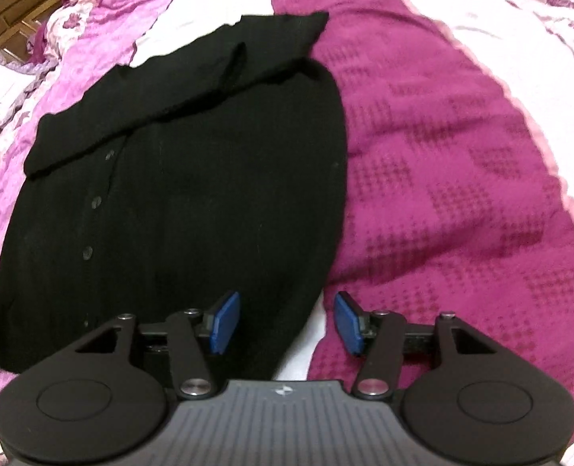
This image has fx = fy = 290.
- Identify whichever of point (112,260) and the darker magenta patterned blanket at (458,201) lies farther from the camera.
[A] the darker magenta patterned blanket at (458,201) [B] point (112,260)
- B
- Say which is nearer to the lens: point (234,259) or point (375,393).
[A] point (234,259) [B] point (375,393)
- B
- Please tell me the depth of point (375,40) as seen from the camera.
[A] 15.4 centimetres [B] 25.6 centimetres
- B
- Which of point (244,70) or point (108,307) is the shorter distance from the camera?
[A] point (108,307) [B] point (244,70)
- A
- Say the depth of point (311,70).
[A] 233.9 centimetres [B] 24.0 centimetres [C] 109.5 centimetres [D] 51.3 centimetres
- B
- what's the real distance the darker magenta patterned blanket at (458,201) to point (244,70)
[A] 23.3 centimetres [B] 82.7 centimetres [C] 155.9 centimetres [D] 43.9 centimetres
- A
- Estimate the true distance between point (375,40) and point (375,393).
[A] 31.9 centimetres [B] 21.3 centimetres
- A
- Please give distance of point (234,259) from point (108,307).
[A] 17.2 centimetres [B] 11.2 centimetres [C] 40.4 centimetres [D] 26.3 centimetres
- B
